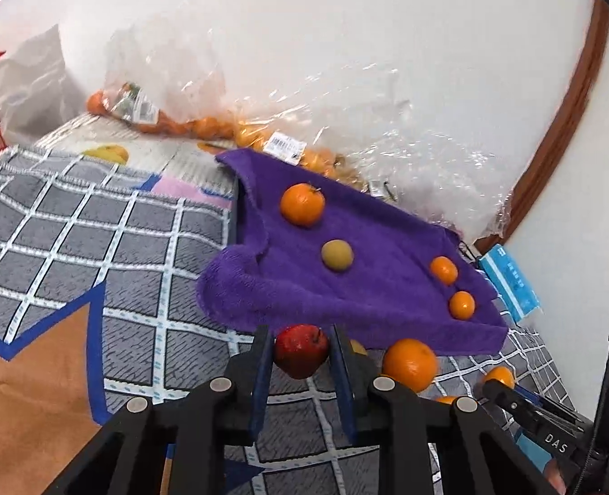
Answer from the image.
Of the red apple located at column 300, row 349 and the purple towel located at column 377, row 272, the one in front from the camera's view is the red apple.
The spot at pixel column 110, row 74 appears at a camera distance of 8.4 inches.
From where the picture was taken, the spot at pixel column 309, row 106 is about 15.3 inches away.
The real-world distance between the purple towel located at column 377, row 272 and the red apple located at column 300, row 349 is approximately 7.4 inches.
The range from the camera to the spot at pixel column 87, row 273 is 4.9 inches.
Looking through the camera, the spot at pixel column 105, row 332 is about 4.2 inches away.
The distance between the lens and the spot at pixel column 149, row 220 is 7.2 inches.
